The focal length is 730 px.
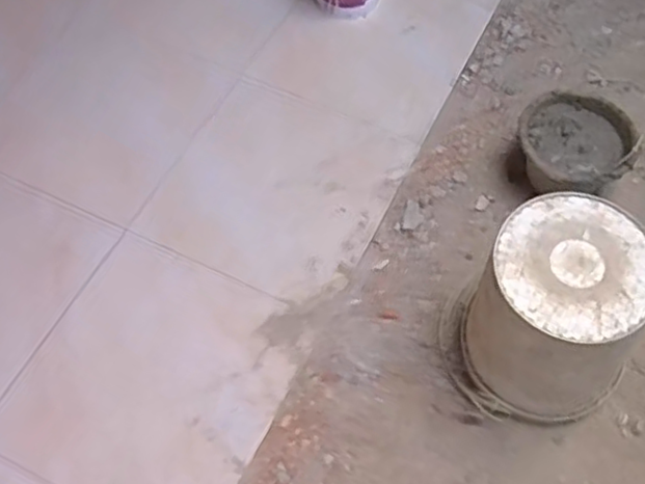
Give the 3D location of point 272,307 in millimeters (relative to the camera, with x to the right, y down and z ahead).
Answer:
(-95, 128, 1458)

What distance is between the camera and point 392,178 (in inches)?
62.77

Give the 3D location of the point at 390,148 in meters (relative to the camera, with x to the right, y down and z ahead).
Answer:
(0.153, -0.212, 1.623)

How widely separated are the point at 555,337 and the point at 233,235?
2.398ft

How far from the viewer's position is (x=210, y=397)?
4.604ft

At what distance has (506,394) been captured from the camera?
1.296m

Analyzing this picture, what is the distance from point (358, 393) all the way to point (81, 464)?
51.9cm

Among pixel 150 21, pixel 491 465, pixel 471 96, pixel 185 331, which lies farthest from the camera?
pixel 150 21

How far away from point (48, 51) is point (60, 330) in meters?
0.788

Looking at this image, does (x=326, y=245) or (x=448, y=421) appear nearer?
(x=448, y=421)

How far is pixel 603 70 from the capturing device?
5.427 feet

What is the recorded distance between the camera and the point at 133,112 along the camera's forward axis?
1.742m

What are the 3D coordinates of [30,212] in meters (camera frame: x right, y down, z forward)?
(-0.614, -0.065, 1.604)

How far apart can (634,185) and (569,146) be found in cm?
19.7

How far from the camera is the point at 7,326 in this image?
61.48 inches

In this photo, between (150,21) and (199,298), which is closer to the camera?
(199,298)

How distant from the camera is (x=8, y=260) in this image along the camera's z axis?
1593mm

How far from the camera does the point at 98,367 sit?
1.457 metres

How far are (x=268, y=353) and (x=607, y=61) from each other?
3.421 ft

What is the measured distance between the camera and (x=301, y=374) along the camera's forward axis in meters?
1.409

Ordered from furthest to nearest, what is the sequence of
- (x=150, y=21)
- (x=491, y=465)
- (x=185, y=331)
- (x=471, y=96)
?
(x=150, y=21) → (x=471, y=96) → (x=185, y=331) → (x=491, y=465)

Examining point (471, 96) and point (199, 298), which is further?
point (471, 96)

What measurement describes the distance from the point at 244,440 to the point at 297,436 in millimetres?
96
